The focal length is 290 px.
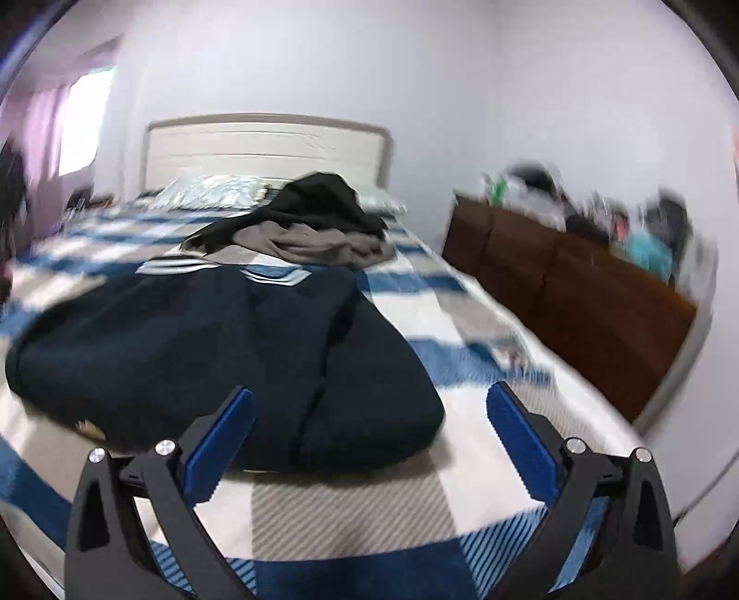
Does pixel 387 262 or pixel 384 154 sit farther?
pixel 384 154

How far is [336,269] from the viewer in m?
0.415

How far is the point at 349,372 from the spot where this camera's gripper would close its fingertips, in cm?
11.9

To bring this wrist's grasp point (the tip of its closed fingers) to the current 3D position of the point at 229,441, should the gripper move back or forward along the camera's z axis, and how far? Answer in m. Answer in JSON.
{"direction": "back", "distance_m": 0.051}

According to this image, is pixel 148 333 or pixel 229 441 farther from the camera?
pixel 148 333

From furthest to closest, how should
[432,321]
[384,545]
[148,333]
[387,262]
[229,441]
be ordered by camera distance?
1. [387,262]
2. [432,321]
3. [148,333]
4. [384,545]
5. [229,441]

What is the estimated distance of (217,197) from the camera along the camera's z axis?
135.2cm

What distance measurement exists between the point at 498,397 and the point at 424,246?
1.003m

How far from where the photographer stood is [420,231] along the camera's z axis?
208.2cm

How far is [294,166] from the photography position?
1647 mm

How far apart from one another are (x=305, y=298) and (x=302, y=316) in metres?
0.043

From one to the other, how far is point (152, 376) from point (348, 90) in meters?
1.995

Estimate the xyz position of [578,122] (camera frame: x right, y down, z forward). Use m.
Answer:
(1.013, -0.913, 0.867)

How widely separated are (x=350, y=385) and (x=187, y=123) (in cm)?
212.9

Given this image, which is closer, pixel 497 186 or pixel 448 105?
pixel 497 186

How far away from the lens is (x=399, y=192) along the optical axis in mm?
1907

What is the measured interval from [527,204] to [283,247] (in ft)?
3.032

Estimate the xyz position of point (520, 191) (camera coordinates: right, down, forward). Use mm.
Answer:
(613, -486, 978)

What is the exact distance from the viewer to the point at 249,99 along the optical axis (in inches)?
54.30

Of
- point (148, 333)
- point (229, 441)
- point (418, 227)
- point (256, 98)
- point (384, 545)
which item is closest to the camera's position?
point (229, 441)

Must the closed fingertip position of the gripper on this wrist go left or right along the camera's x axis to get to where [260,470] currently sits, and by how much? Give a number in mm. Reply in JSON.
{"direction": "left", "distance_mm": 89}

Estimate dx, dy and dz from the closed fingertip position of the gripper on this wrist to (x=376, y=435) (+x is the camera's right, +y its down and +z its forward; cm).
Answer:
(0.3, 5.8, 6.8)

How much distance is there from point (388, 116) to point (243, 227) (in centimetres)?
139.5

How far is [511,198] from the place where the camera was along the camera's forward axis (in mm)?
1001

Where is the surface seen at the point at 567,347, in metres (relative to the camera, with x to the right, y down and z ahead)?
(0.555, 0.108, 0.656)

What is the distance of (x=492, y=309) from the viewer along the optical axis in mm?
580

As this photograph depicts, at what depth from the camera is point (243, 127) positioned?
4.733 feet
